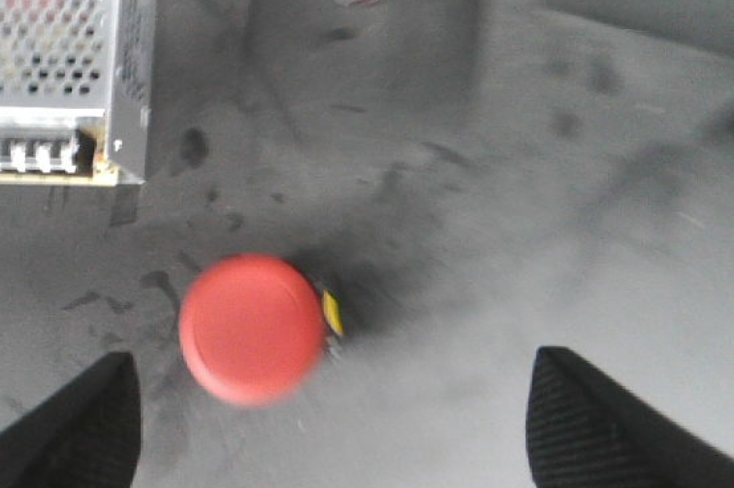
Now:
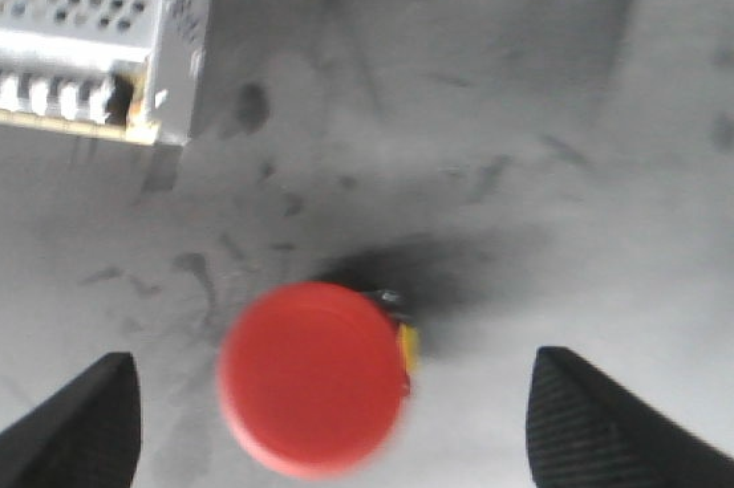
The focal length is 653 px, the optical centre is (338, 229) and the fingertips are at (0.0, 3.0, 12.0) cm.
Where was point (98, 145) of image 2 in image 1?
[70, 191]
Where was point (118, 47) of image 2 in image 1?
[81, 108]
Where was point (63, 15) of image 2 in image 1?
[34, 88]
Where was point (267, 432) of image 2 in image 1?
[220, 367]
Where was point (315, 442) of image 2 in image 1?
[257, 368]
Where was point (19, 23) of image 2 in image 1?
out of view
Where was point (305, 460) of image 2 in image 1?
[251, 381]
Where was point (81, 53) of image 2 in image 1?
[51, 117]
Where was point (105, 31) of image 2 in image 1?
[69, 97]
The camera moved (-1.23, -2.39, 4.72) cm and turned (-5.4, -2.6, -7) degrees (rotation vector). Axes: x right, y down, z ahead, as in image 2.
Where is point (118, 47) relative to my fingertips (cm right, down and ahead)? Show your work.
Same point in image 1: (81, 108)
Lens distortion: small
Corrected for the turn = (81, 108) rotated by (5.4, 2.6, 7) degrees = (129, 16)
Parallax in y = 16 − 47 = -31 px
Pixels from centre = 16 − 229 = -213 px
Depth = (focal length × move down − pixels from centre × move ahead) / parallax = (653 × (-2.39) − (-213) × 4.72) / (-31) = (-1560.67 − (-1005.36)) / (-31) = -555.31 / (-31) = 17.9 cm
Right of the camera = (x − centre x) × depth / focal length = (118 − 338) × 17.9 / 653 = -6.0 cm
Down from the camera = (y − centre y) × depth / focal length = (47 − 229) × 17.9 / 653 = -5.0 cm
From the fingertips = (right, down, depth) − fingertips = (-6.0, -5.0, 17.9) − (0.0, 3.0, 12.0) = (-6.0, -8.0, 5.9) cm
Between the fingers? no
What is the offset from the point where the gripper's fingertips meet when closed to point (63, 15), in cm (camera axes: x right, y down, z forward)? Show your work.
Same point in image 1: (34, 88)
Lens distortion: small
Corrected for the turn = (34, 88) rotated by (5.4, 2.6, 7) degrees = (85, -9)
Parallax in y = -9 − 15 = -24 px
Pixels from centre = -9 − 229 = -238 px
Depth = (focal length × move down − pixels from centre × move ahead) / parallax = (653 × (-2.39) − (-238) × 4.72) / (-24) = (-1560.67 − (-1123.36)) / (-24) = -437.31 / (-24) = 18.2 cm
Right of the camera = (x − centre x) × depth / focal length = (63 − 338) × 18.2 / 653 = -7.7 cm
Down from the camera = (y − centre y) × depth / focal length = (15 − 229) × 18.2 / 653 = -6.0 cm
From the fingertips = (right, down, depth) − fingertips = (-7.7, -6.0, 18.2) − (0.0, 3.0, 12.0) = (-7.7, -9.0, 6.2) cm
Between the fingers? no
